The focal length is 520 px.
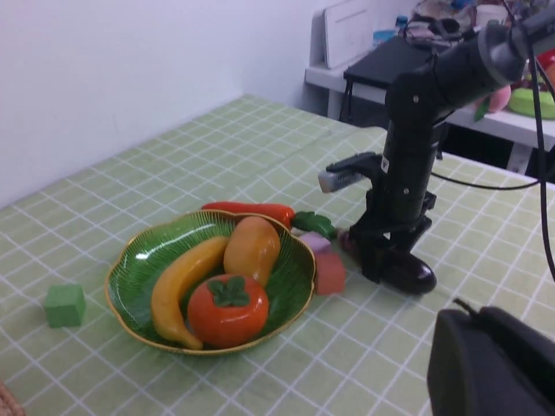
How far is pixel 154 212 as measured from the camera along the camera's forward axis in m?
0.786

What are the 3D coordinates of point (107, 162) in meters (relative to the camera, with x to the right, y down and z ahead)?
(-0.297, -0.079, 0.908)

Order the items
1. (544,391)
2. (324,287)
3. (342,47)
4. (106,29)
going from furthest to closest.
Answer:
(342,47), (106,29), (324,287), (544,391)

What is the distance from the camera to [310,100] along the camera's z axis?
55.99 inches

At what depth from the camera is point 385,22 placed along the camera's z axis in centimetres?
150.8

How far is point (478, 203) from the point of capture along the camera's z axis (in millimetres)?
832

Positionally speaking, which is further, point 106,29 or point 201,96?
point 201,96

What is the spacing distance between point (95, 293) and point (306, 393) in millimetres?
288

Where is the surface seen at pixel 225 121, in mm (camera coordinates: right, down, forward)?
(-106, -176, 1056)

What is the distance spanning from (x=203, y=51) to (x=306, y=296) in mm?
611

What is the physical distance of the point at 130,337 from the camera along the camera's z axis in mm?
586

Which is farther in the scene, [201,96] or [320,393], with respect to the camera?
[201,96]

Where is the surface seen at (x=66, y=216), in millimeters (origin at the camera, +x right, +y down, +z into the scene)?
(-313, 13, 773)

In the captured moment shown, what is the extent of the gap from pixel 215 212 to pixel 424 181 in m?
0.273

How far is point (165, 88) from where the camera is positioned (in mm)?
972

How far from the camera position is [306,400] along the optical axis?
531 millimetres

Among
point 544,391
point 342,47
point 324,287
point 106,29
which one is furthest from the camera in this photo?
point 342,47

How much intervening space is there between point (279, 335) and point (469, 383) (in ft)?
1.720

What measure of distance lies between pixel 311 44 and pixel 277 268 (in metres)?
0.816

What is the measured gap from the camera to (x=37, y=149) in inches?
31.74

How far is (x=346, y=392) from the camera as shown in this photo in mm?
541

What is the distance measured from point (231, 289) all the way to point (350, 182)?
0.673 feet

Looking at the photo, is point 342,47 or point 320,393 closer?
point 320,393
